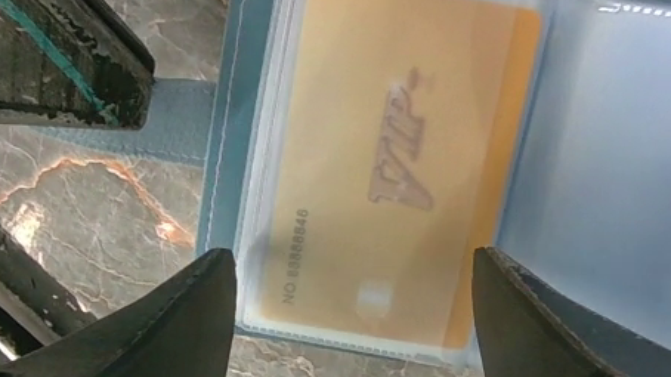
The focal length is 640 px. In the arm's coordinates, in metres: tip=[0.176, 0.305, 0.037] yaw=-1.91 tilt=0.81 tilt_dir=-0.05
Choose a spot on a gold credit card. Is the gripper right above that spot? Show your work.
Gold credit card: pixel (392, 185)
Spot straight below the gripper: (365, 251)
Error right in the picture: about 0.007 m
Error up in the picture: about 0.017 m
Picture right, in the arm's axes = (cos(yaw), sin(yaw)) = (cos(-1.91), sin(-1.91)) = (-0.333, -0.943)
Picture up, in the arm's axes = (-sin(yaw), cos(yaw)) = (0.943, -0.333)
Move = error right * picture right + error up * picture up = 0.007 * (-0.333, -0.943) + 0.017 * (0.943, -0.333) = (0.014, -0.012) m
New position = tip + move = (0.176, 0.305) + (0.014, -0.012) = (0.190, 0.293) m
Length of the move = sqrt(0.014^2 + (-0.012)^2) = 0.018 m
Lined up (within 0.02 m)? 0.018 < 0.02, so yes
